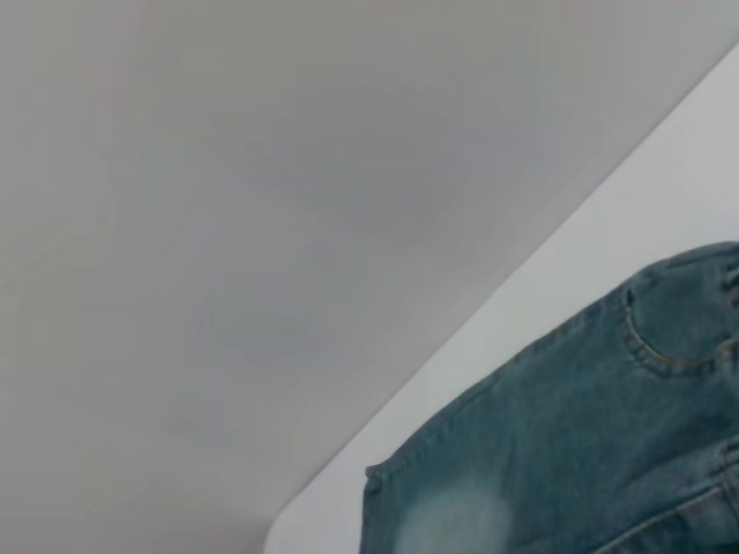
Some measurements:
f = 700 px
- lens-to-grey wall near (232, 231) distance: 580 mm
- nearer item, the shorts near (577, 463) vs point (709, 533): Point (709, 533)
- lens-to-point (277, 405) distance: 773 mm
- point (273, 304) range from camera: 644 mm
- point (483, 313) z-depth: 619 mm
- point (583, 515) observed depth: 382 mm
